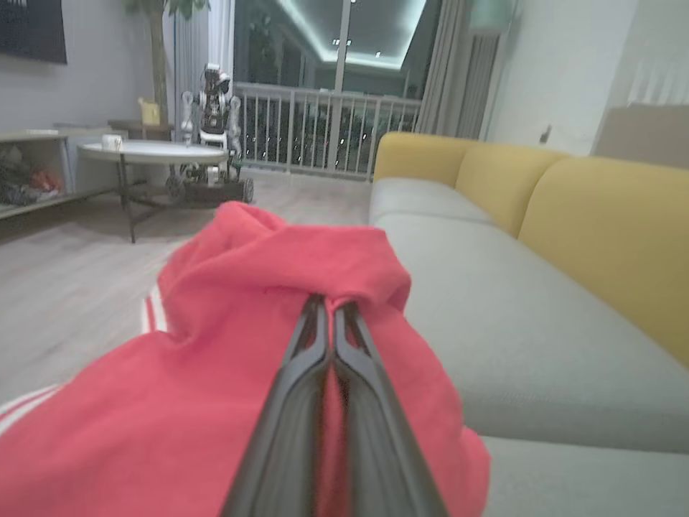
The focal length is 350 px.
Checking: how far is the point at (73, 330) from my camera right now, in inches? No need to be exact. The range from the camera to the point at (73, 330) is 43 inches.
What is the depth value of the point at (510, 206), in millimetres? The point at (510, 206) has a depth from the camera of 1683 millimetres.
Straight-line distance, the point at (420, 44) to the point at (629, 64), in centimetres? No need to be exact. Straight-line distance, the point at (420, 44) to the point at (629, 64): 247 centimetres.
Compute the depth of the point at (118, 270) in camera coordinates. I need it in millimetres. Along the camera's viewing axis, the point at (118, 270) is 1503 millimetres out.
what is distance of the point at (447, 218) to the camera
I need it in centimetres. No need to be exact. Looking through the camera, the point at (447, 218) is about 156 centimetres away.
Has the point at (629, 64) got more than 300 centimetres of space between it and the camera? No
